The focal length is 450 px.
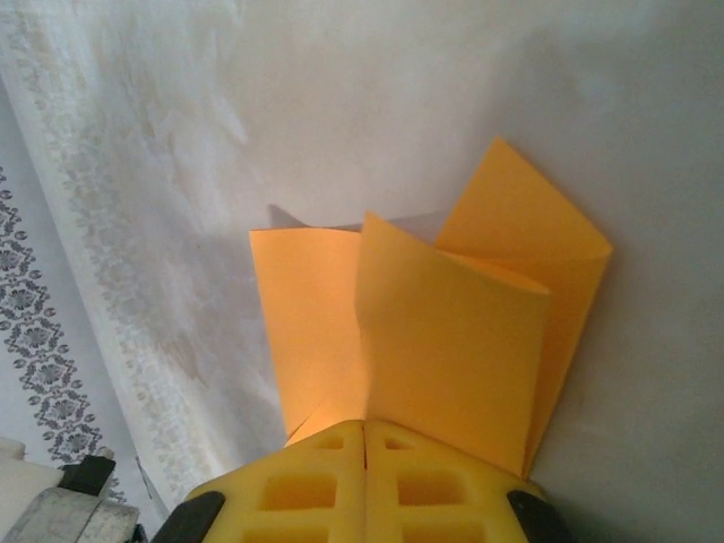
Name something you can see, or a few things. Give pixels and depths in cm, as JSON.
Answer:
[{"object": "paper", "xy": [453, 339], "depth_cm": 6.9}]

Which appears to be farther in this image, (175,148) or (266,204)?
(175,148)

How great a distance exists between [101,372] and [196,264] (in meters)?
0.672

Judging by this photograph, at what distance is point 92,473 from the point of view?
120 millimetres

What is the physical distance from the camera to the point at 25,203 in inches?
25.41

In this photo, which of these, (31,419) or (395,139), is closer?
(395,139)

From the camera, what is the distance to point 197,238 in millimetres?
150

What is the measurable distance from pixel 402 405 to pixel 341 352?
1.8cm

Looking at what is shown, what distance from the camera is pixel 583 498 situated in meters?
0.059

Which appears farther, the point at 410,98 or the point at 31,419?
the point at 31,419

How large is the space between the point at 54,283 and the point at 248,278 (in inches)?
27.34

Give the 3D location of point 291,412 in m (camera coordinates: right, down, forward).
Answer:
(-0.020, 0.038, 0.124)

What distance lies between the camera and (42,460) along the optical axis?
664 mm

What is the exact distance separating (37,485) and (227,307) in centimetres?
6.6

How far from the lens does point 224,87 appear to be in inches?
4.06

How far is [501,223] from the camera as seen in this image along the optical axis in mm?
56

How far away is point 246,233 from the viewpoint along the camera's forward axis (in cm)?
11.8

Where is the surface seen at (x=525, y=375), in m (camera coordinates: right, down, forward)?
(0.022, 0.014, 0.061)
